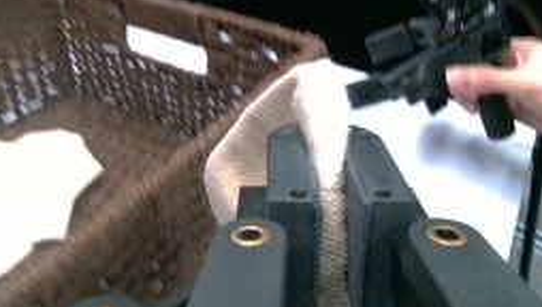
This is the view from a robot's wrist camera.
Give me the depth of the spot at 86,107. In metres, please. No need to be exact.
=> 0.42 metres
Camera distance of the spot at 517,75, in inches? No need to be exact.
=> 13 inches
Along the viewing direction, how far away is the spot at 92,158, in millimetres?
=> 345 millimetres
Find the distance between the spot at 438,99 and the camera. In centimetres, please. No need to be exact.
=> 37 centimetres
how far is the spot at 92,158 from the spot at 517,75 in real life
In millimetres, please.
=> 315 millimetres
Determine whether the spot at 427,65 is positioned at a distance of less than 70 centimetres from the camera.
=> yes
